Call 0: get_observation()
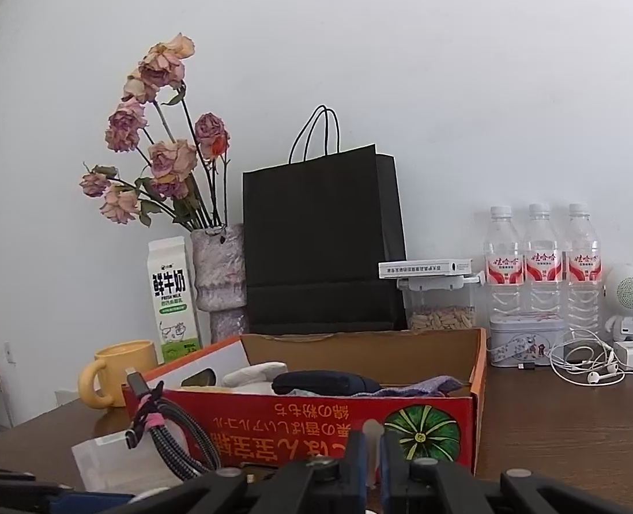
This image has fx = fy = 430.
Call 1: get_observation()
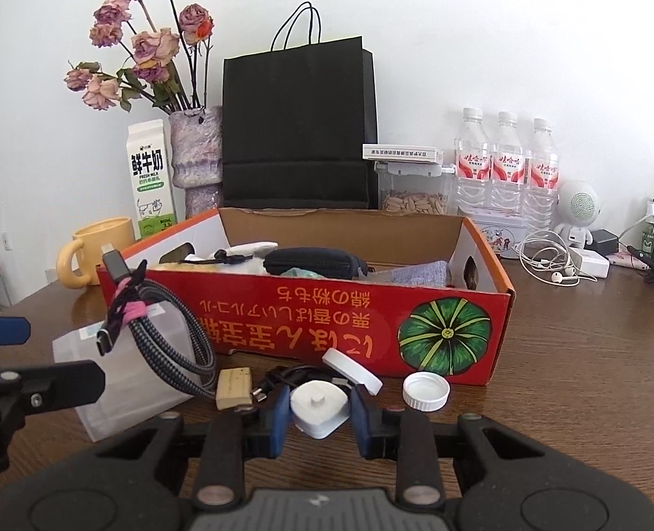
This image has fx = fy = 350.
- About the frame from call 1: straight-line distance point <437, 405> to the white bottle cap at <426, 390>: 0.5 inches
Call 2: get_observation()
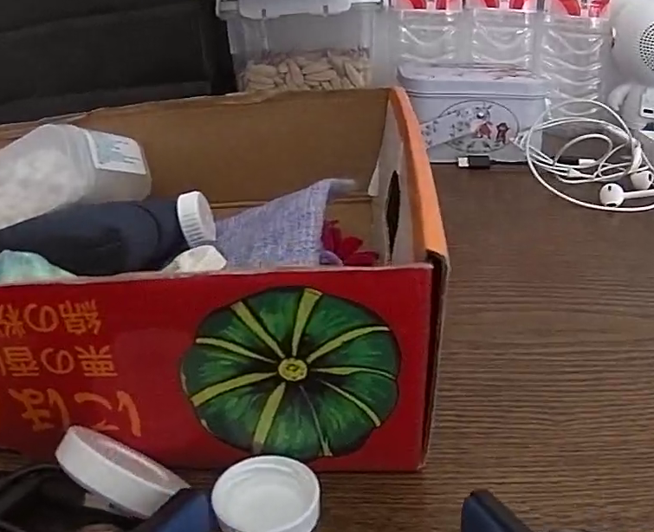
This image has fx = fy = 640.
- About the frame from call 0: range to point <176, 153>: 26.6 inches
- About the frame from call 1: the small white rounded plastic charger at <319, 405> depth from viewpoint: 4.9 inches
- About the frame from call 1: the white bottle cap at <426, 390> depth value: 8.0 inches
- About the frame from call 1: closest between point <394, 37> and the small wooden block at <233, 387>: the small wooden block at <233, 387>
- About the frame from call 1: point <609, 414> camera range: 6.7 inches
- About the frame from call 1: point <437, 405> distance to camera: 7.7 inches
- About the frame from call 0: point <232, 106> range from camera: 34.4 inches
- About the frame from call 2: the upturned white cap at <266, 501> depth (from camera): 6.7 inches
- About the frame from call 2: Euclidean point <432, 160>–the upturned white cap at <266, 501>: 13.1 inches
